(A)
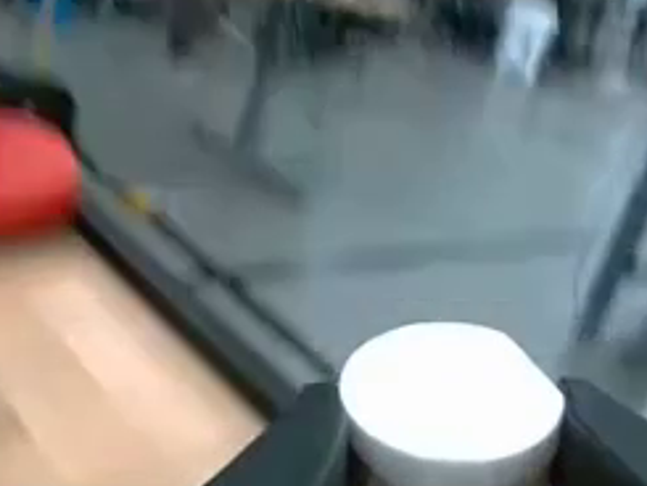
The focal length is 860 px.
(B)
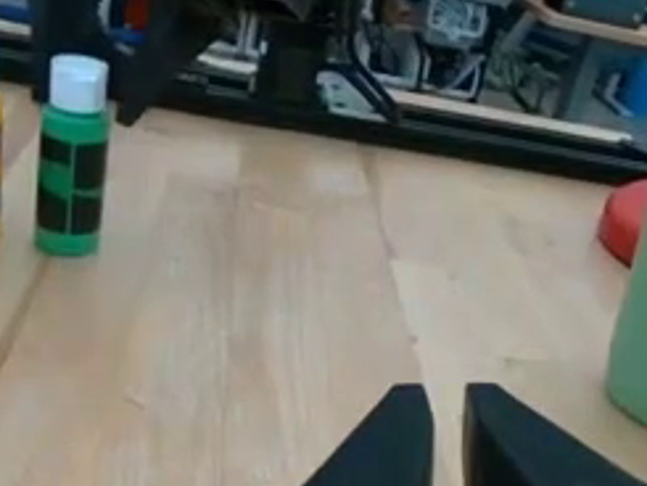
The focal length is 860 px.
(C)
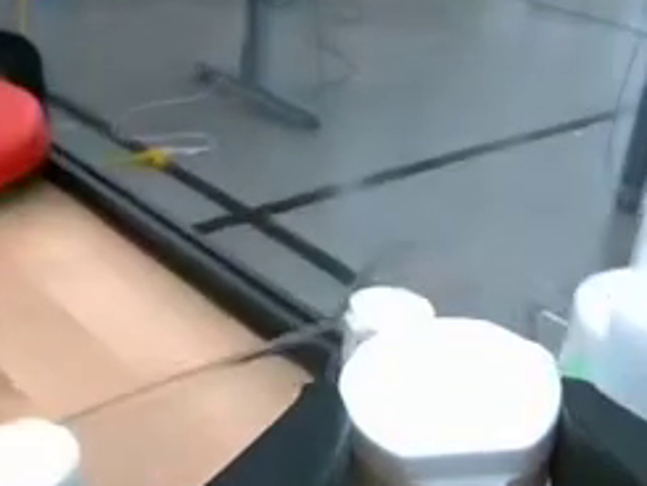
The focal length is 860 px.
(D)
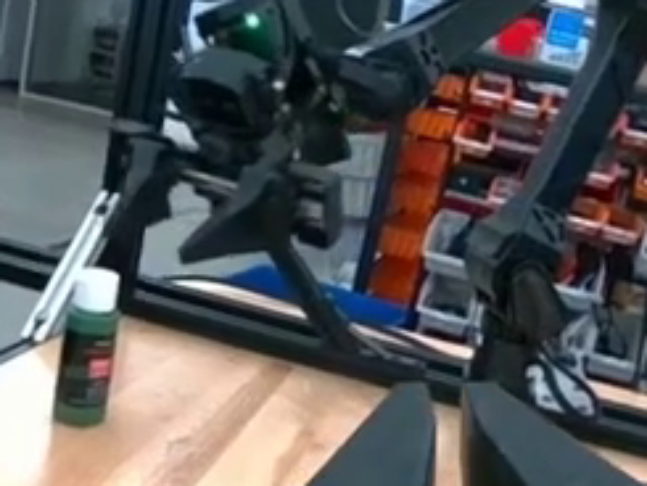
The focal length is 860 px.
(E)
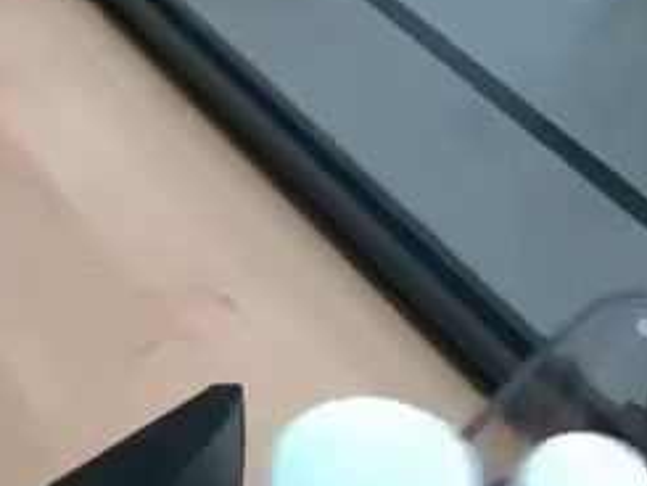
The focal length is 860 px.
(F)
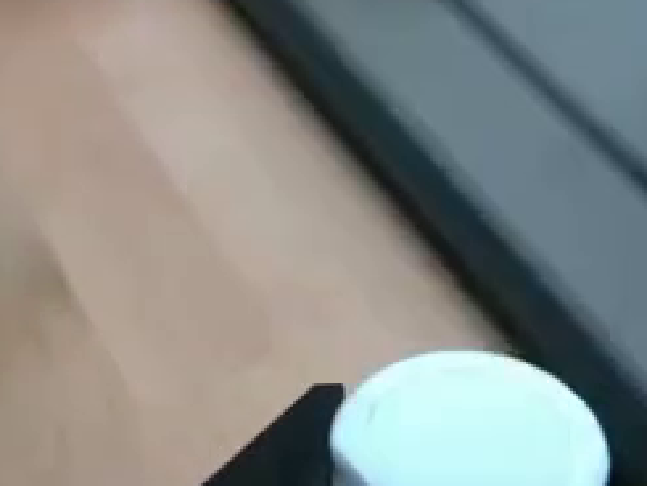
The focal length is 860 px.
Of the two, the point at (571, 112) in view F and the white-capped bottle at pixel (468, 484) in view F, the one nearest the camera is the white-capped bottle at pixel (468, 484) in view F.
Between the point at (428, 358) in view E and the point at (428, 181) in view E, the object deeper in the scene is the point at (428, 181) in view E.
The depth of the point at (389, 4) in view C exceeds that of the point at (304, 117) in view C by 1.7 m.
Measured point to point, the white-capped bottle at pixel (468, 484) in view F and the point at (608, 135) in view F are 1.8 m apart.
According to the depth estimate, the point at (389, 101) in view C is 3.4 m from the camera.
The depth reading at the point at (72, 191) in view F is 0.3 m.
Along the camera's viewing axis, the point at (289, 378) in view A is 0.5 m out.
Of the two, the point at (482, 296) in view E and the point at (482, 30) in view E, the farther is the point at (482, 30) in view E.
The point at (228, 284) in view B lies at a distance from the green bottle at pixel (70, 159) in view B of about 0.1 m.
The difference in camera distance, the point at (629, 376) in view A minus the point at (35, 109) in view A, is 1.8 m.
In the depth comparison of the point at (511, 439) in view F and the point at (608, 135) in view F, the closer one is the point at (511, 439) in view F.
